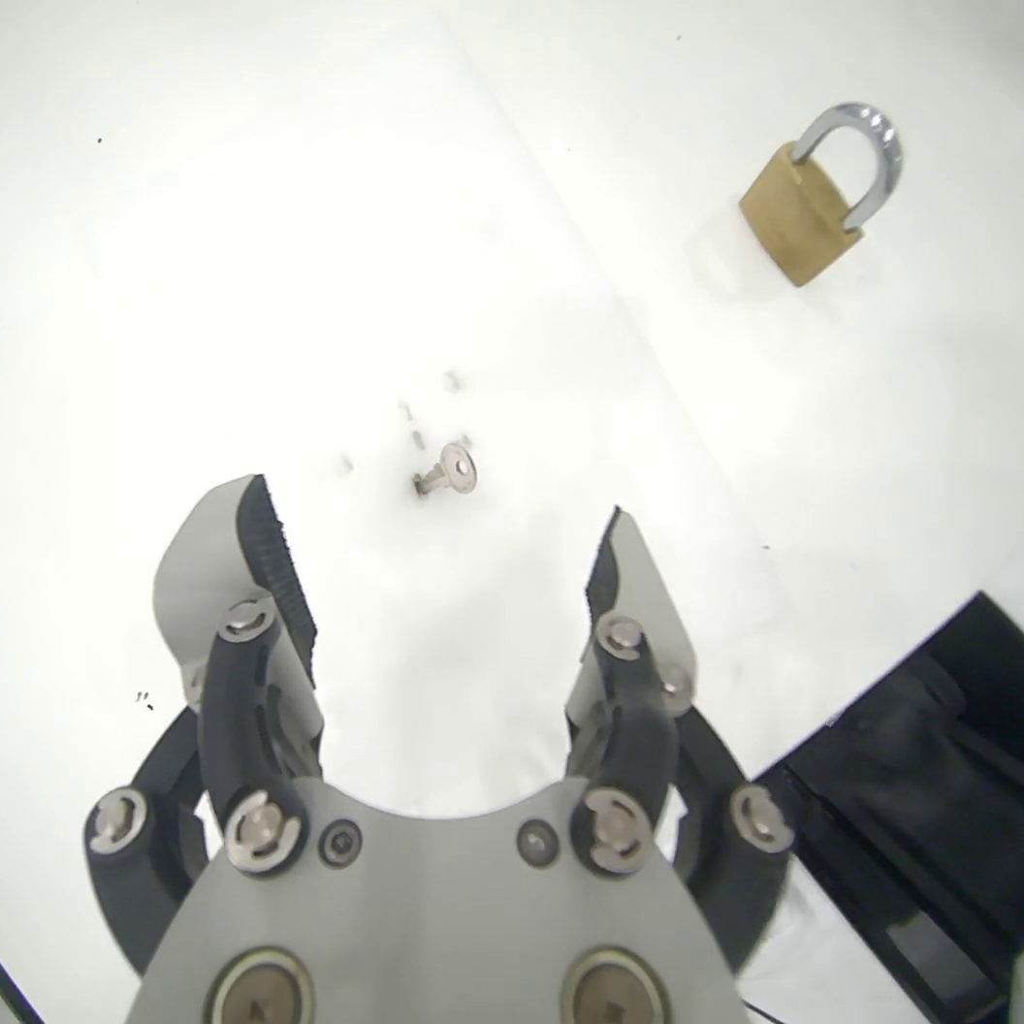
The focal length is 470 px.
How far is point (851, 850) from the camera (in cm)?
45.8
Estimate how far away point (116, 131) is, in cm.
22.3
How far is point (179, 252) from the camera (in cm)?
21.5
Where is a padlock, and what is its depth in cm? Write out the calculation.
Position in the image: (796, 211)
Edges: (761, 243), (895, 131)
Size in pixels = √((895 − 761)² + (243 − 131)²) = 175 px
Real size ≈ 5.9 cm
Distance from the camera = focal length × real size / size in pixels = 470 × 5.9 / 175 = 15.8 cm
